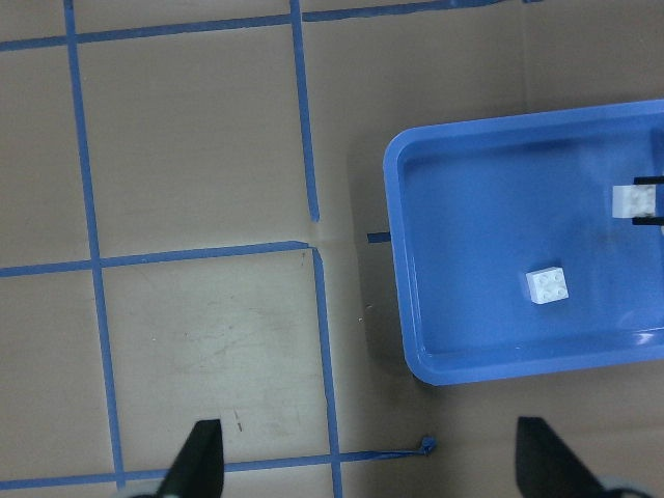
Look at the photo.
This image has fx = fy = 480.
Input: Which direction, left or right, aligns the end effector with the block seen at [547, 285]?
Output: Looks like right.
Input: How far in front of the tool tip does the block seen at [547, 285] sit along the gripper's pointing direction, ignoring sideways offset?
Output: 34.6 cm along the approach axis.
